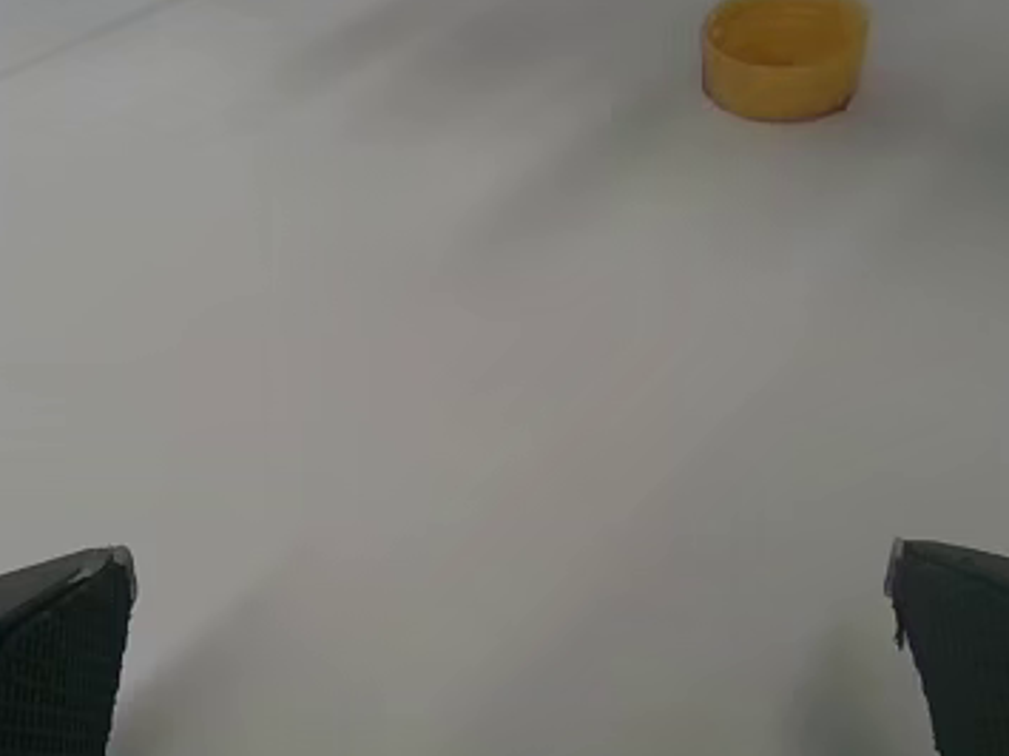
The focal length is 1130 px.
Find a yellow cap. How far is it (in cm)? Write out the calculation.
Position in the image: (785, 52)
Edges: (703, 54), (865, 54)
Size in pixels = 865 − 703 = 162 px
Physical size ≈ 2.8 cm
Distance = focal length × physical size / size in pixels = 1130 × 2.8 / 162 = 19.5 cm
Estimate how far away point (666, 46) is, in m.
0.227
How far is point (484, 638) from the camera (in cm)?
13.1
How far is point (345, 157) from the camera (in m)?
0.207
